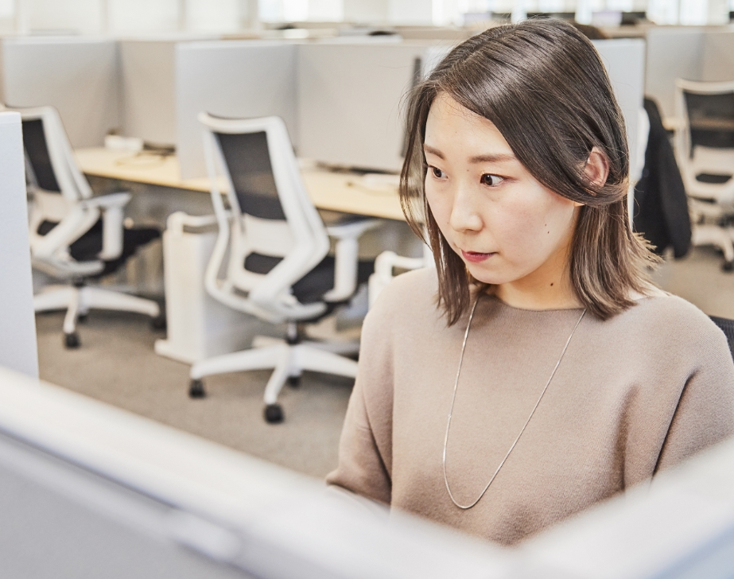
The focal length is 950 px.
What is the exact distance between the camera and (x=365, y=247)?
3.46 m

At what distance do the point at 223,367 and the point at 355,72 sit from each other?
3.77 feet

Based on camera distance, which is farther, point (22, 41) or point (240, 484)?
point (22, 41)

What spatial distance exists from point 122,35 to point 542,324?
6.09m

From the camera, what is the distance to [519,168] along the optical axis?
2.75ft

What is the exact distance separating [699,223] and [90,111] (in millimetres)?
3171

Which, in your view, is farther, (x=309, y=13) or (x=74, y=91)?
(x=309, y=13)

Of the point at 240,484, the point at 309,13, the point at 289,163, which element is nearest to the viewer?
the point at 240,484

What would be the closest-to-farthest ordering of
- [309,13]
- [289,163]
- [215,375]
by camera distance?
[289,163]
[215,375]
[309,13]

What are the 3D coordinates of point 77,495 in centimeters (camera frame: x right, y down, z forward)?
(-9, 7, 30)

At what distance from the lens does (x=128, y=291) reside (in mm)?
4202

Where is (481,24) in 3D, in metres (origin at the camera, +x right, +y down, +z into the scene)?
(0.19, -0.44, 1.59)

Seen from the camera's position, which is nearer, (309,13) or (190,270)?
(190,270)

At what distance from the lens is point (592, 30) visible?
271 cm

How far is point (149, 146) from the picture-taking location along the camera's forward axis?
4.20 metres

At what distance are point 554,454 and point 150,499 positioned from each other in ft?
2.25

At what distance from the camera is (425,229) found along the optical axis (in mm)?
1126

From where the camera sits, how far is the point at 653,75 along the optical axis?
478 cm

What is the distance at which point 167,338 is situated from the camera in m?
3.68

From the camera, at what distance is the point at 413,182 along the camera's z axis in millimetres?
1092

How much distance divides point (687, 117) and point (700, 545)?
14.7ft

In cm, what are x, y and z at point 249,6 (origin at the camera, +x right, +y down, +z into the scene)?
(-90, -217, 729)

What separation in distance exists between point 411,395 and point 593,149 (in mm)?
314
